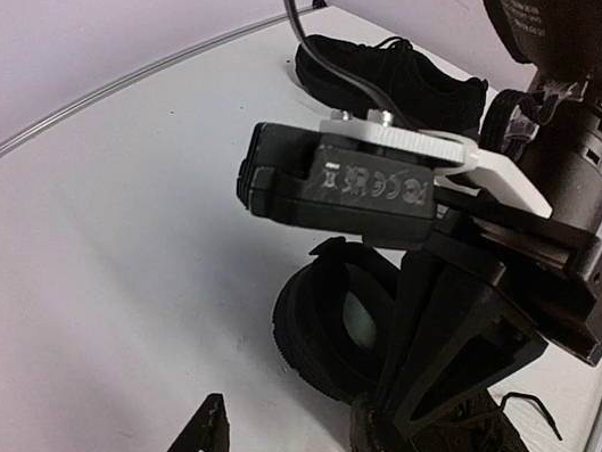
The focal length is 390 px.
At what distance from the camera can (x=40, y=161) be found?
1.283ft

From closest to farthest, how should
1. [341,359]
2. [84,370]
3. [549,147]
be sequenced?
[549,147] → [341,359] → [84,370]

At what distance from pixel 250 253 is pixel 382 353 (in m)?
0.164

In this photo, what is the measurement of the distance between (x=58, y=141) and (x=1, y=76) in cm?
12.9

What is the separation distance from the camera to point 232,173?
1.349 ft

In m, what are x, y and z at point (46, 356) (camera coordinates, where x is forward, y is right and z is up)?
(0.267, -0.215, -0.113)

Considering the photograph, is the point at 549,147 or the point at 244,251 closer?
the point at 549,147

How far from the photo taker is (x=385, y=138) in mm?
91

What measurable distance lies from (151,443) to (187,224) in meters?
0.204

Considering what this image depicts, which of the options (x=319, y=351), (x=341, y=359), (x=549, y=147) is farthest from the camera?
(x=319, y=351)

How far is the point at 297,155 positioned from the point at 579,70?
105mm

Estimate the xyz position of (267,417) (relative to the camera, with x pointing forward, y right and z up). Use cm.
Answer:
(27.1, -2.5, -14.6)

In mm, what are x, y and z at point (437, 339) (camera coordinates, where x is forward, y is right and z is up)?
(127, 48, -40)

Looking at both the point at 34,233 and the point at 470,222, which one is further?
the point at 34,233

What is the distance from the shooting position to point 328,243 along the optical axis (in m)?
0.239

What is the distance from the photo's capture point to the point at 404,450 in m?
0.067

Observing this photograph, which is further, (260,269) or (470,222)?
(260,269)

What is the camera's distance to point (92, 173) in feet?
1.276

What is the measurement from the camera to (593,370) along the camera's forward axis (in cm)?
31.2

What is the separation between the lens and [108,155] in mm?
408

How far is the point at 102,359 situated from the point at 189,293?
3.75 inches

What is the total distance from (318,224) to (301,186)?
11 millimetres

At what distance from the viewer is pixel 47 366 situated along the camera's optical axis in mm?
263
